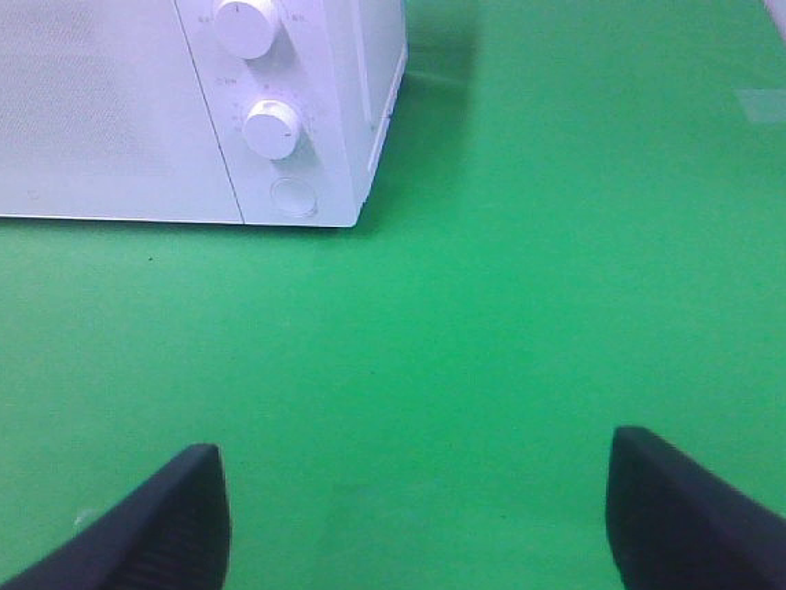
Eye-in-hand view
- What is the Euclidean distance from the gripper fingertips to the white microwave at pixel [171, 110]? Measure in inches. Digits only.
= 16.8
